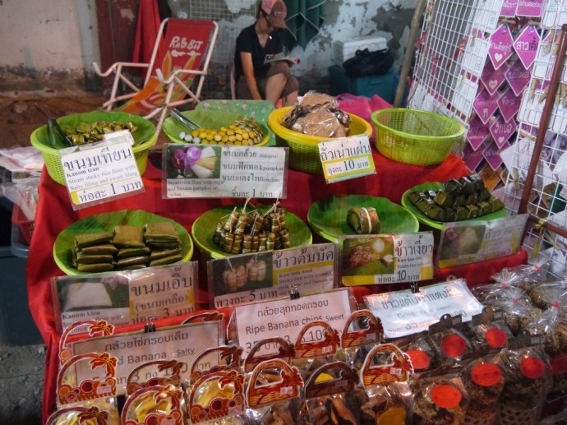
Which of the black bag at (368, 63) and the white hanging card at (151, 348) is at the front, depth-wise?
white hanging card
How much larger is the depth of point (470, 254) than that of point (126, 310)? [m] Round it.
0.3
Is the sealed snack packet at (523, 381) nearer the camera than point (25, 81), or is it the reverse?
sealed snack packet at (523, 381)
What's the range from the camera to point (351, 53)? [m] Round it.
4.4
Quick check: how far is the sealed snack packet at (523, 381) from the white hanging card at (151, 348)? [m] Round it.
0.8
